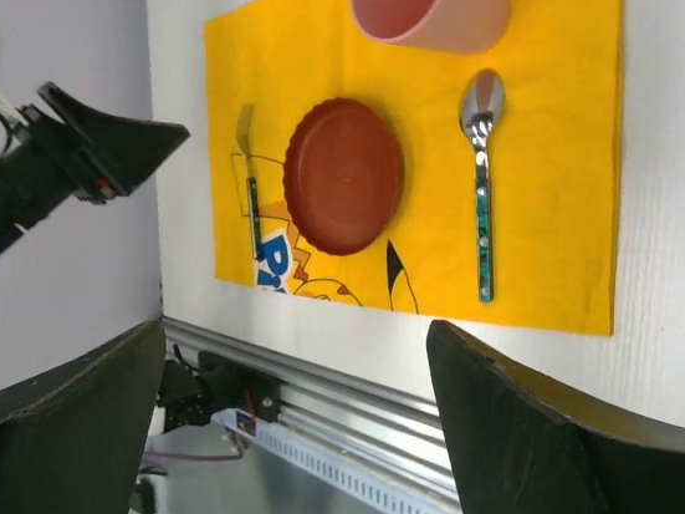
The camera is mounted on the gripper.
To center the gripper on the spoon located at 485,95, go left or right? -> right
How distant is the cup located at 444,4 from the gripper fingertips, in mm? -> 287 mm
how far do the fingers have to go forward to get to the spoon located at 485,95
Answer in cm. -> 30.9 cm
